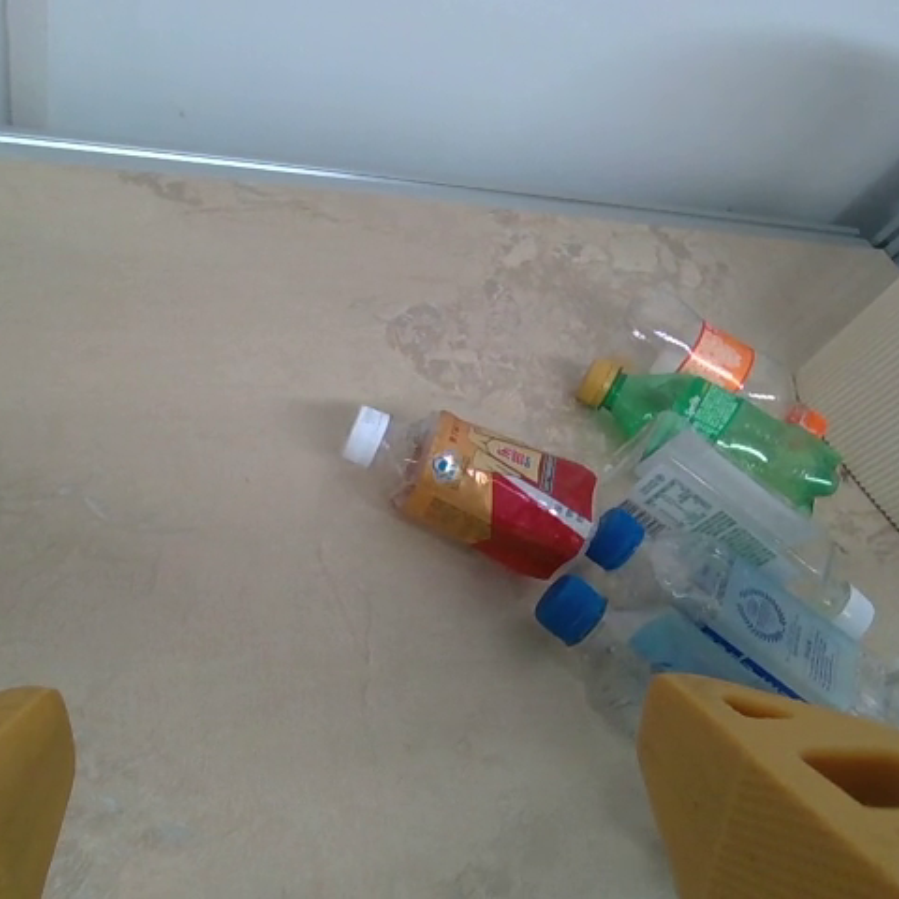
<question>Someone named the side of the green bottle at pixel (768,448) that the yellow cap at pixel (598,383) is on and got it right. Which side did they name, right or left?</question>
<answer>Left</answer>
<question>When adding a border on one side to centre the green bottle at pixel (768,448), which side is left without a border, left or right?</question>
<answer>Left</answer>
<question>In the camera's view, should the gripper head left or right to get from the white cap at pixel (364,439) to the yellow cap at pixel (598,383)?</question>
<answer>Right</answer>
